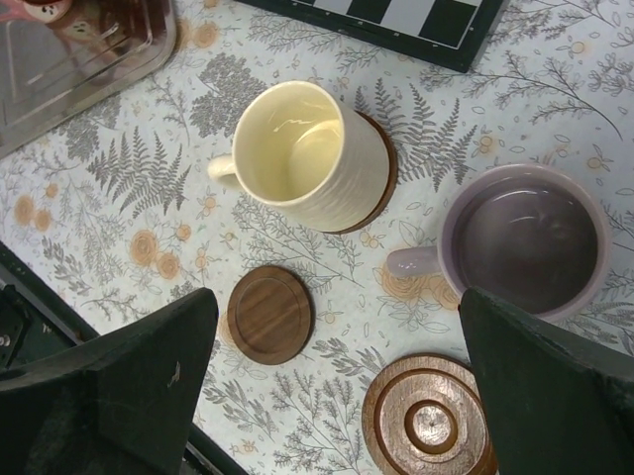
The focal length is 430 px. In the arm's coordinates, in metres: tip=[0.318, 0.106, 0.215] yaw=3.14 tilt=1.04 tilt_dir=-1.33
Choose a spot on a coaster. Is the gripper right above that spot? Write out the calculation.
Coaster: at (270, 309)
Where the gripper would land: (441, 292)
Error right in the picture ≈ -0.154 m
Error up in the picture ≈ -0.014 m
Picture right, in the arm's axes = (cos(yaw), sin(yaw)) = (cos(3.14), sin(3.14)) = (-1.000, 0.002)
Picture up, in the arm's axes = (-sin(yaw), cos(yaw)) = (-0.002, -1.000)
Move = error right × picture right + error up × picture up = -0.154 × (-1.000, 0.002) + (-0.014) × (-0.002, -1.000) = (0.154, 0.014) m
Goal = tip + move = (0.318, 0.106) + (0.154, 0.014) = (0.472, 0.120) m
Length of the move = √(0.154² + 0.014²) = 0.155 m
Lined up (within 0.02 m)? 0.155 ≥ 0.02, so no
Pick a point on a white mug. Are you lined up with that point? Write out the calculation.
White mug: at (306, 162)
Where the gripper would land: (441, 292)
Error right in the picture ≈ -0.109 m
Error up in the picture ≈ 0.115 m
Picture right, in the arm's axes = (cos(yaw), sin(yaw)) = (cos(3.14), sin(3.14)) = (-1.000, 0.002)
Picture up, in the arm's axes = (-sin(yaw), cos(yaw)) = (-0.002, -1.000)
Move = error right × picture right + error up × picture up = -0.109 × (-1.000, 0.002) + 0.115 × (-0.002, -1.000) = (0.109, -0.115) m
Goal = tip + move = (0.318, 0.106) + (0.109, -0.115) = (0.427, -0.009) m
Length of the move = √(0.109² + (-0.115)²) = 0.158 m
Lined up (within 0.02 m)? 0.158 ≥ 0.02, so no
